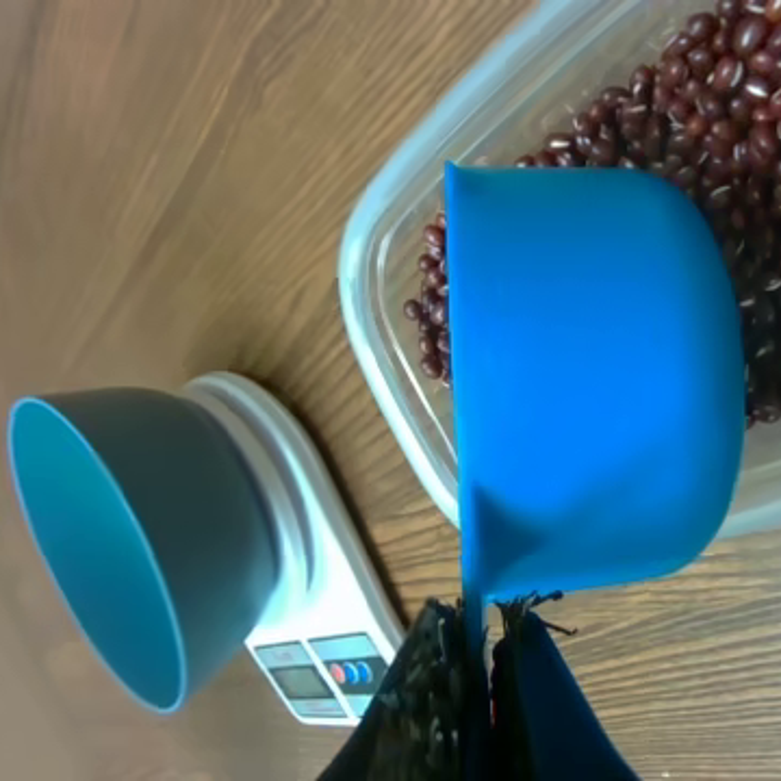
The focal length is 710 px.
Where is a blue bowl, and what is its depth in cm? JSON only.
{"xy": [137, 489], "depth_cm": 28.8}
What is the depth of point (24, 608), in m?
0.919
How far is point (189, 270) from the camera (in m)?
0.406
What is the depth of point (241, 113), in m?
0.333
